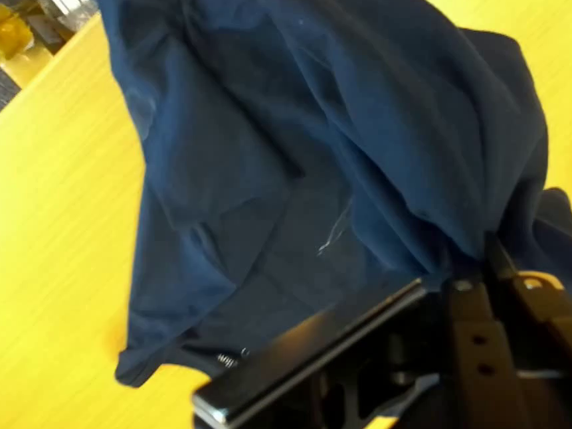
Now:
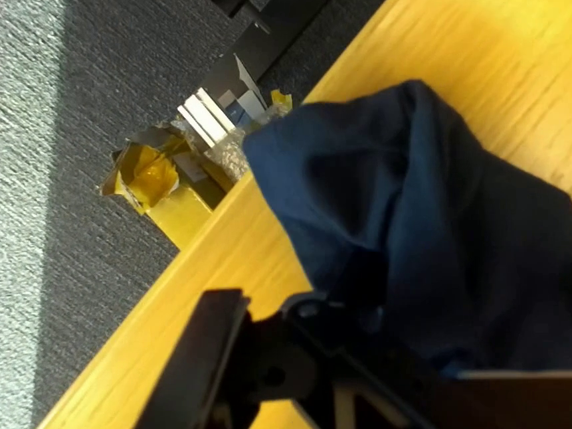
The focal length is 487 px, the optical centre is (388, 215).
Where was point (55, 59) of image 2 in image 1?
out of view
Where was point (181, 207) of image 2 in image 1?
[35, 65]
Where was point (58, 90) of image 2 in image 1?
out of view
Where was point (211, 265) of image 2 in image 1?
[73, 69]
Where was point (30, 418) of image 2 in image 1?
out of view
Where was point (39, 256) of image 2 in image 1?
out of view
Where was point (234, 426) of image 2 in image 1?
on the gripper
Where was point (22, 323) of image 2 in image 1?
out of view
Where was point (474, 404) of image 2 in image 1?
on the gripper
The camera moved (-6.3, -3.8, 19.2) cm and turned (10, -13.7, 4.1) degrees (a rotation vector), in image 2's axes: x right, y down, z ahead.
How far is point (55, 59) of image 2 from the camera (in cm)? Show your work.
Same point in image 1: out of view, so can't triangulate
Depth by eye ≈ 87.3 cm
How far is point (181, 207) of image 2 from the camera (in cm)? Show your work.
Same point in image 1: (35, 65)
Lens distortion: small
With the camera's turn undone = (35, 65) rotated by (-10, 13.7, -4.1) degrees = (191, 185)
Parallax in y = 185 − 207 = -22 px
Pixels from centre = 185 − 215 = -30 px
Depth = (focal length × move down − pixels from centre × move ahead) ÷ parallax = (487 × (-3.8) − (-30) × 19.2) ÷ (-22) = (-1850.6 − (-576)) ÷ (-22) = -1274.6 ÷ (-22) = 57.9 cm
